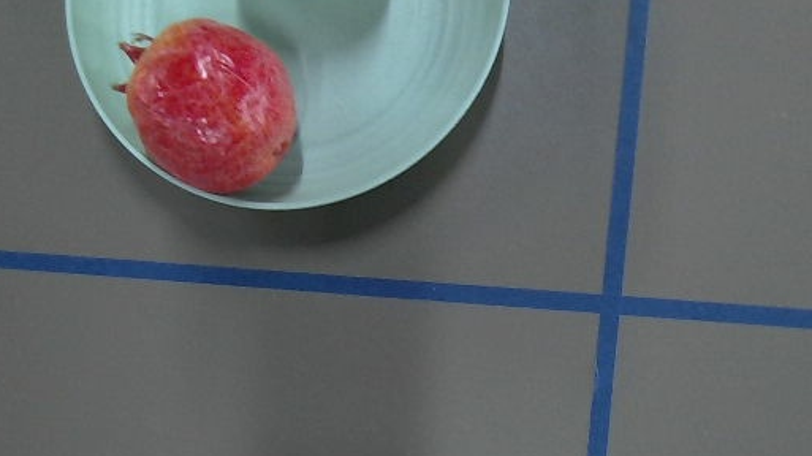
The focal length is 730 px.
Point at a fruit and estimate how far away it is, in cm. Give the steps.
Position in the image: (208, 92)
Edge pixels: (139, 136), (283, 68)
Span in pixels = √((283 − 139)² + (136 − 68)²) = 159 px
Actual span ≈ 7.6 cm
Depth = focal length × actual span / span in pixels = 730 × 7.6 / 159 = 34.9 cm
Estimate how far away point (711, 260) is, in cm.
38.0
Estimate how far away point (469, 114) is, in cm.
39.1
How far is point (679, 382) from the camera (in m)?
0.382
